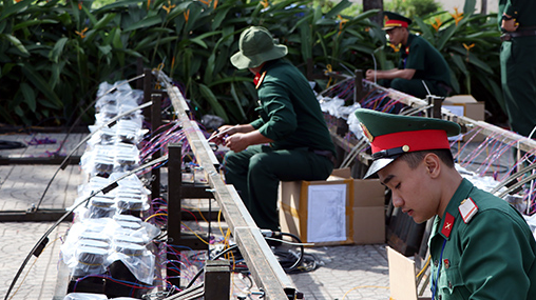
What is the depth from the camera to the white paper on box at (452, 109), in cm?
804.7
